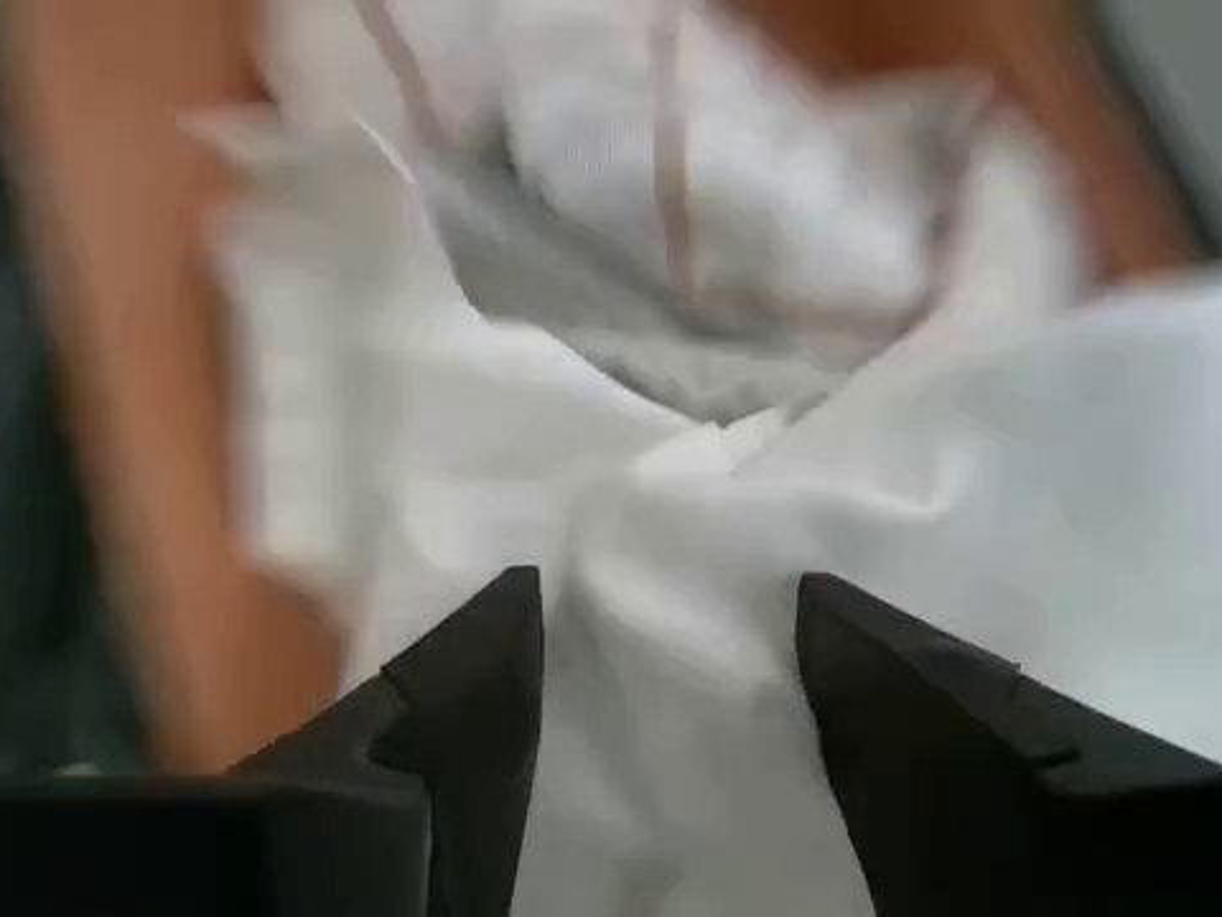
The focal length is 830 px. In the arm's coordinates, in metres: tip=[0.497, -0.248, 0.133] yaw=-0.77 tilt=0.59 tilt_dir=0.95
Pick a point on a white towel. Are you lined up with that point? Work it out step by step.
White towel: at (665, 599)
Going straight down, the gripper lands at: (674, 603)
Offset right in the image: about -0.001 m
Offset up in the image: about 0.000 m
Image right, in the arm's axes = (cos(yaw), sin(yaw)) = (cos(-0.77), sin(-0.77)) = (0.718, -0.696)
Image up, in the arm's axes = (-sin(yaw), cos(yaw)) = (0.696, 0.718)
Move = offset right * image right + offset up * image up = -0.001 * (0.718, -0.696) + 0.000 * (0.696, 0.718) = (-0.001, 0.001) m
New position = tip + move = (0.497, -0.248) + (-0.001, 0.001) = (0.496, -0.247) m
Distance to move = sqrt((-0.001)^2 + 0.001^2) = 0.001 m
Lined up (within 0.02 m)? 0.001 < 0.02, so yes
